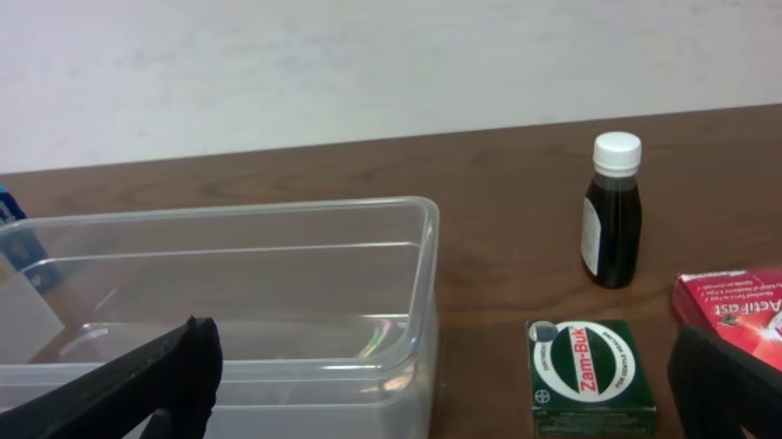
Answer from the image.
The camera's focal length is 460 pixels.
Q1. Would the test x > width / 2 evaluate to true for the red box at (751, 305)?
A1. Yes.

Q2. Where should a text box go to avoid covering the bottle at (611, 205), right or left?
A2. Left.

